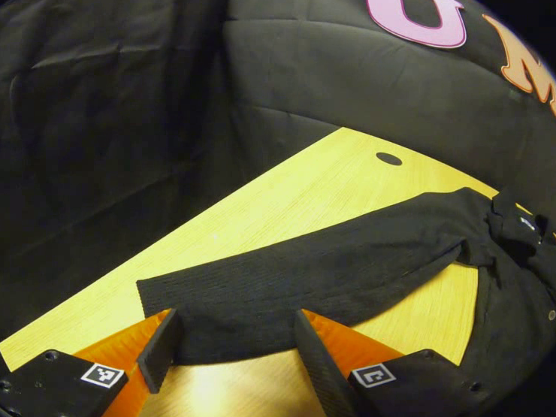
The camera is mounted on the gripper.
I'd like the distance from the camera to the spot at (222, 336). Use centimeters. A rough figure will do.
=> 13 cm
I'd like the distance from the camera to the spot at (40, 155). Use centimeters. A rough figure will do.
=> 24 cm
I'd like the distance from the camera to the spot at (132, 171). Use centimeters. A rough figure will do.
=> 45 cm
